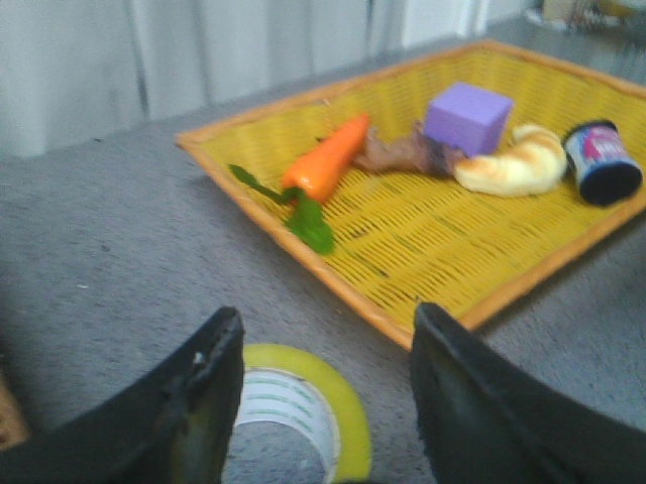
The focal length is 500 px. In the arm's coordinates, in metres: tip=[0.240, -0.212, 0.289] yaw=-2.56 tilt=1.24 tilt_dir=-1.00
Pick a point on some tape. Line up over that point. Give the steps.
Tape: pixel (293, 388)
Going straight down, the gripper lands: below the image
Error right in the image ≈ -0.009 m
Error up in the image ≈ 0.079 m
Image right, in the arm's axes = (cos(yaw), sin(yaw)) = (cos(-2.56), sin(-2.56)) = (-0.836, -0.549)
Image up, in the arm's axes = (-sin(yaw), cos(yaw)) = (0.549, -0.836)
Move = error right · image right + error up · image up = -0.009 · (-0.836, -0.549) + 0.079 · (0.549, -0.836) = (0.051, -0.061) m
Target = tip + move = (0.240, -0.212) + (0.051, -0.061) = (0.291, -0.273) m
Distance to move = √(0.051² + (-0.061)²) = 0.080 m
Already lined up (within 0.02 m)? 0.080 ≥ 0.02, so no
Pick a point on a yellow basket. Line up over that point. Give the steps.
Yellow basket: pixel (418, 237)
Going straight down, the gripper lands: below the image
Error right in the image ≈ 0.087 m
Error up in the image ≈ 0.240 m
Image right, in the arm's axes = (cos(yaw), sin(yaw)) = (cos(-2.56), sin(-2.56)) = (-0.836, -0.549)
Image up, in the arm's axes = (-sin(yaw), cos(yaw)) = (0.549, -0.836)
Move = error right · image right + error up · image up = 0.087 · (-0.836, -0.549) + 0.240 · (0.549, -0.836) = (0.059, -0.248) m
Target = tip + move = (0.240, -0.212) + (0.059, -0.248) = (0.299, -0.460) m
Distance to move = √(0.059² + (-0.248)²) = 0.255 m
Already lined up (within 0.02 m)? 0.255 ≥ 0.02, so no
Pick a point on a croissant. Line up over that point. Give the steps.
Croissant: pixel (532, 165)
Going straight down, the gripper lands: below the image
Error right in the image ≈ 0.189 m
Error up in the image ≈ 0.298 m
Image right, in the arm's axes = (cos(yaw), sin(yaw)) = (cos(-2.56), sin(-2.56)) = (-0.836, -0.549)
Image up, in the arm's axes = (-sin(yaw), cos(yaw)) = (0.549, -0.836)
Move = error right · image right + error up · image up = 0.189 · (-0.836, -0.549) + 0.298 · (0.549, -0.836) = (0.006, -0.353) m
Target = tip + move = (0.240, -0.212) + (0.006, -0.353) = (0.246, -0.565) m
Distance to move = √(0.006² + (-0.353)²) = 0.353 m
Already lined up (within 0.02 m)? 0.353 ≥ 0.02, so no
